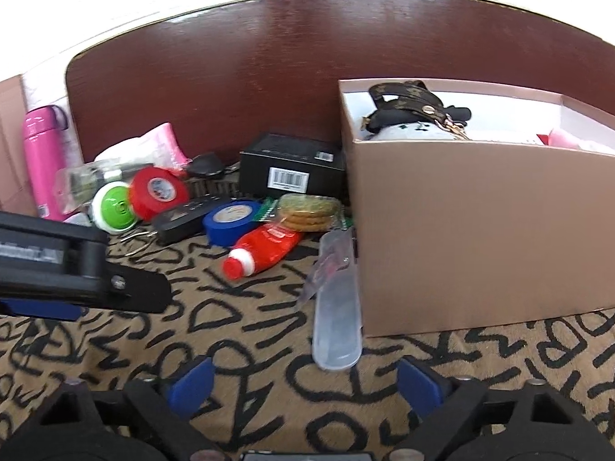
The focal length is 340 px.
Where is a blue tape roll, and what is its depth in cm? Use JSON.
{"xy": [231, 220], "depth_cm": 30.0}
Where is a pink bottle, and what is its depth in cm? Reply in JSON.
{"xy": [42, 126], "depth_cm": 35.0}
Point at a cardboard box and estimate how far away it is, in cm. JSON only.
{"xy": [471, 235], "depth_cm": 15.1}
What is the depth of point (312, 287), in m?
0.242
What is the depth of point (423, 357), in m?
0.181
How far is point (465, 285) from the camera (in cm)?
17.2
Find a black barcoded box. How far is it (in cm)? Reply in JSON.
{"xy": [276, 165], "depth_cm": 31.2}
